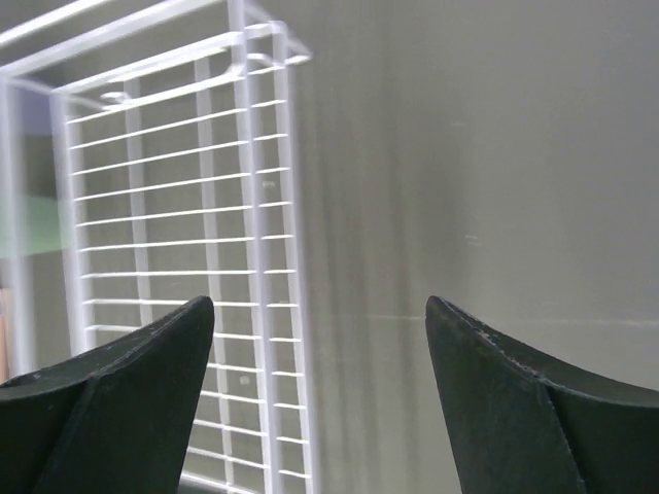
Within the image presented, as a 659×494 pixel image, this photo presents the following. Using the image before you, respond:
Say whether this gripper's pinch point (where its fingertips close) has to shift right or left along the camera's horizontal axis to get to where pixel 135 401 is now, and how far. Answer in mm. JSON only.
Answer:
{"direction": "left", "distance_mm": 39}

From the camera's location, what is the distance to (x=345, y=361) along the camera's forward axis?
339 mm

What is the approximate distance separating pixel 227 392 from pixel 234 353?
0.135 feet

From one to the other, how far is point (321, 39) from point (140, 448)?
0.333 metres

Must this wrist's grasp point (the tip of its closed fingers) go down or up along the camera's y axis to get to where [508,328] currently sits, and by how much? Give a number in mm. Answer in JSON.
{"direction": "down", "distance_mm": 36}

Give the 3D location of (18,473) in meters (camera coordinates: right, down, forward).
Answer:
(-0.045, 0.032, 0.058)

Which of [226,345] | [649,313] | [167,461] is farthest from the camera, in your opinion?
[226,345]

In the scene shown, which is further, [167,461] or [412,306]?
[412,306]

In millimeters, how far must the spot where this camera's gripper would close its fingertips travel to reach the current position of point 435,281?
178

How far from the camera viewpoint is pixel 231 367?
1.266 feet

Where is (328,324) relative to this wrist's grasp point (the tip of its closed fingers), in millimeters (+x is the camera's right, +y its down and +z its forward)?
(3, 43, 195)

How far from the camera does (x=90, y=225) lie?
46.6 centimetres

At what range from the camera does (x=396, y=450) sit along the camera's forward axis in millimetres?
323

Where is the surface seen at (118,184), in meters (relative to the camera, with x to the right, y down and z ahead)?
(-0.233, -0.073, 0.443)

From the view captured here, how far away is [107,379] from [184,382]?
4.2 centimetres

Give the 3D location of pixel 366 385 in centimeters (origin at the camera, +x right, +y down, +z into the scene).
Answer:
(3.0, 11.1, 33.2)

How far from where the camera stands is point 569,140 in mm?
265

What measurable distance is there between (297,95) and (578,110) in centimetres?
21.4

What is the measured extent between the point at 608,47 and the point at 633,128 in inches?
2.14

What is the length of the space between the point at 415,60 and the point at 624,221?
0.183 m

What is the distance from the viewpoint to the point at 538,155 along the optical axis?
274mm

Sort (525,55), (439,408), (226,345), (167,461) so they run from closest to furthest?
(167,461)
(525,55)
(439,408)
(226,345)

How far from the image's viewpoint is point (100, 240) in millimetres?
459

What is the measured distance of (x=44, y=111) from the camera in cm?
45.8

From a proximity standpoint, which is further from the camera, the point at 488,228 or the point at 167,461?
the point at 488,228

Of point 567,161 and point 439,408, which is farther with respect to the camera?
point 439,408

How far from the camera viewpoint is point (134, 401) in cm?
8.7
